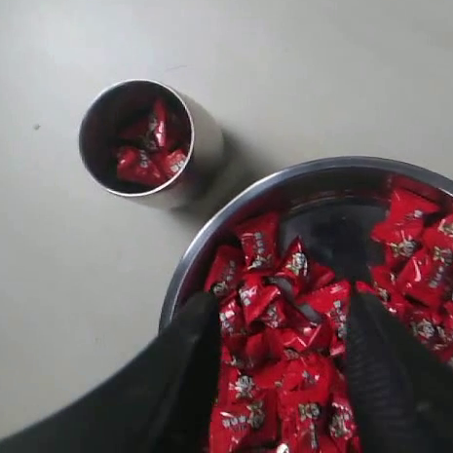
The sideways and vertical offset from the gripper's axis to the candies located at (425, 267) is 8.3 cm to the right and 6.3 cm down.
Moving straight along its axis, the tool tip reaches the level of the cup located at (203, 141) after 16.5 cm.
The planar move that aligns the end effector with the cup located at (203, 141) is 4.5 cm to the left and 0.7 cm up.
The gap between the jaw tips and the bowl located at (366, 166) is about 17.6 cm.
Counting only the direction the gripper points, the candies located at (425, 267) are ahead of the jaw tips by 14.6 cm.
